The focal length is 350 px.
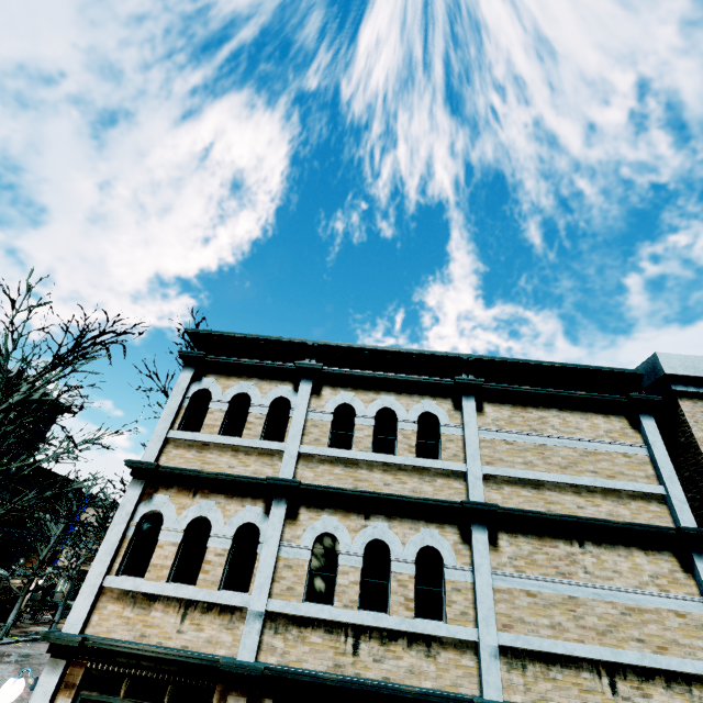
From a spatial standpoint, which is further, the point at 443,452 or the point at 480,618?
the point at 443,452

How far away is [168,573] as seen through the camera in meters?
6.47

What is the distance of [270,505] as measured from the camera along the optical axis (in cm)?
713

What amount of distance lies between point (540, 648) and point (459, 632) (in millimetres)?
1316

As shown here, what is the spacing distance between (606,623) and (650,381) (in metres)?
5.96

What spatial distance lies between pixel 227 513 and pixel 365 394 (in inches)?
153

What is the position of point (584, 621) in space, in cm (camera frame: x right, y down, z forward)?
(402, 464, 605)

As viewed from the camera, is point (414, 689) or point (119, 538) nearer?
point (414, 689)

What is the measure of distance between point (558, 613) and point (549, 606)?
15cm

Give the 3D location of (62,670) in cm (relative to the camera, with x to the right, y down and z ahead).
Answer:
(-460, 507, 559)

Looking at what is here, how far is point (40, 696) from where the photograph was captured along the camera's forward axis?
5.41m

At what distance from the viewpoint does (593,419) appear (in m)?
8.19

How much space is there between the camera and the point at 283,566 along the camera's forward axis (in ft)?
21.4

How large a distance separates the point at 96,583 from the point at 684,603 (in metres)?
10.4

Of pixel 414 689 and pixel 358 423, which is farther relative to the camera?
pixel 358 423

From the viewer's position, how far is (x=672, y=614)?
6.10 meters

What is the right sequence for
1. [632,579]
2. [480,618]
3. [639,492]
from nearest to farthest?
1. [480,618]
2. [632,579]
3. [639,492]

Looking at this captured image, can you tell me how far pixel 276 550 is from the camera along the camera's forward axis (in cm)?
653

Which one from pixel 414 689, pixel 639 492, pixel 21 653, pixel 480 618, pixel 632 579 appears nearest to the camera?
pixel 414 689

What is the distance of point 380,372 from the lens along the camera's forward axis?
8680 mm

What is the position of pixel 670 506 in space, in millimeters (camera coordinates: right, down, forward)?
(6383, 3109, 7031)

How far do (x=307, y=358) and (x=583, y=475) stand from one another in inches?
263

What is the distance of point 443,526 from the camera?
6898mm
